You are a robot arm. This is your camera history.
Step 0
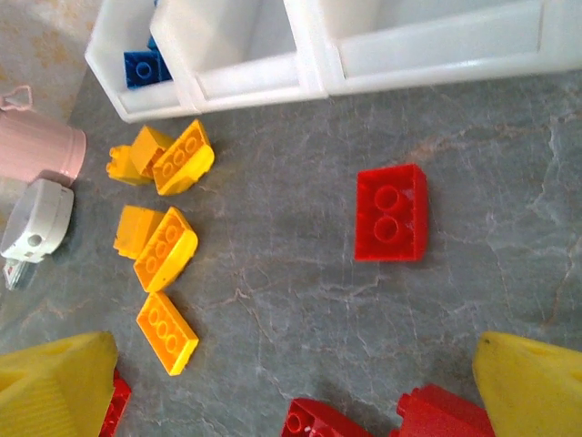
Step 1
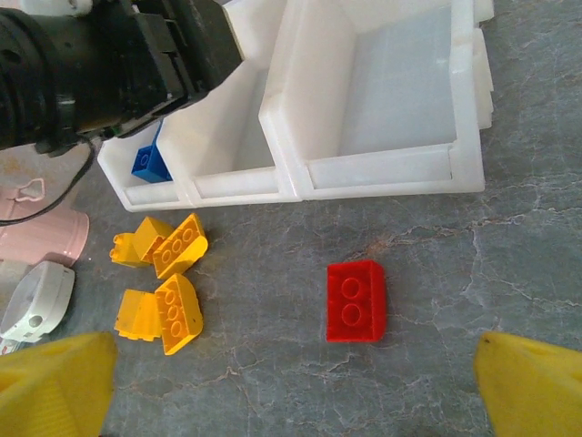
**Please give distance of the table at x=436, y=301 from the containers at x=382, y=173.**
8.2 centimeters

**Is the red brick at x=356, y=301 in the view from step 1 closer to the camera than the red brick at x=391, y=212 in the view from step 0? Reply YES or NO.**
NO

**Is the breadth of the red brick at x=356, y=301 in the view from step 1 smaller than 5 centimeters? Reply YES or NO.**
YES

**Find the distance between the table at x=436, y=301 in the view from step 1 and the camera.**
21.0 centimeters

